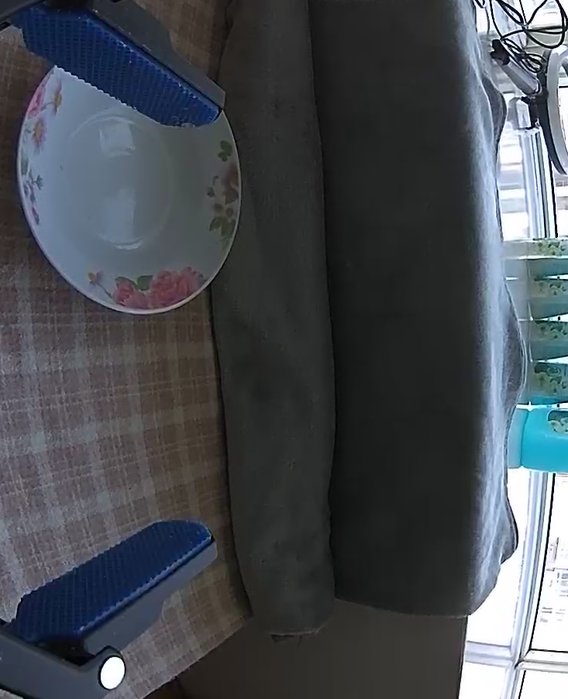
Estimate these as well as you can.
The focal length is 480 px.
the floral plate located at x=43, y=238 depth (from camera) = 0.22m
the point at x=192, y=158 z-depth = 0.32m
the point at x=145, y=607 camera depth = 0.08m
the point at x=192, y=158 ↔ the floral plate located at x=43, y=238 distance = 0.14m
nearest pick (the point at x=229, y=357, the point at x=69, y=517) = The point at x=69, y=517
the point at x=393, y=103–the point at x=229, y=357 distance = 0.24m
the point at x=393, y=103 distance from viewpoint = 0.33m
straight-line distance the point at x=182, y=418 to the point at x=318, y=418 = 0.10m
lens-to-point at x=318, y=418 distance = 0.37m
